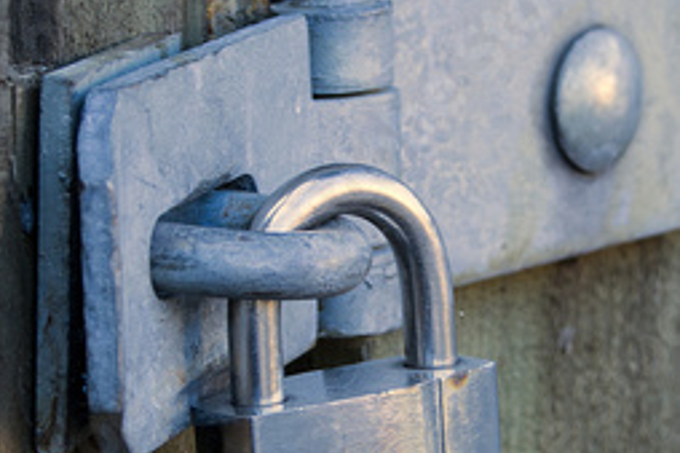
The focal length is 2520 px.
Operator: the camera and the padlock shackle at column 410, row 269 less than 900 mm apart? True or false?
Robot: true
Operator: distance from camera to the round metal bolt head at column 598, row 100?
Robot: 484 mm
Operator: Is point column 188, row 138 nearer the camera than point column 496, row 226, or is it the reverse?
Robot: point column 188, row 138
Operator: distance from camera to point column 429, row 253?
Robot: 414 mm
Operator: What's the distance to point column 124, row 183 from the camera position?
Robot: 369 mm
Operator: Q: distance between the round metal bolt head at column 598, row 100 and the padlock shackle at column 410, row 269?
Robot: 86 mm
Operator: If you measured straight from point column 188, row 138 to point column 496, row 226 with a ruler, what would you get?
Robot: 102 mm
